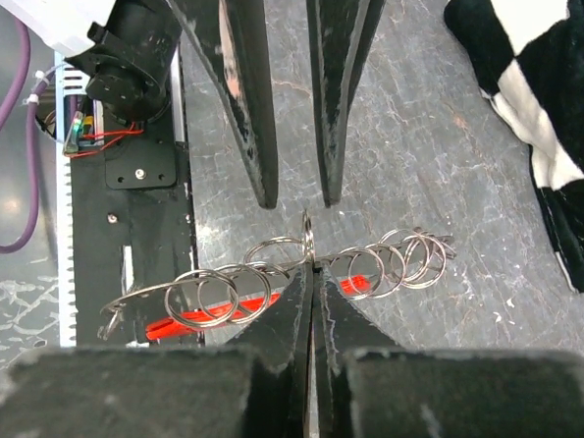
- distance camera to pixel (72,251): 42.8 centimetres
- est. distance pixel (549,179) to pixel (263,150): 49.8 centimetres
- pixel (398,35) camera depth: 53.9 centimetres
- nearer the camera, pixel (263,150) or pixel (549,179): Pixel (263,150)
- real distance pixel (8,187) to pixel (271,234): 26.3 centimetres
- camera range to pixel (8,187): 43.4 centimetres
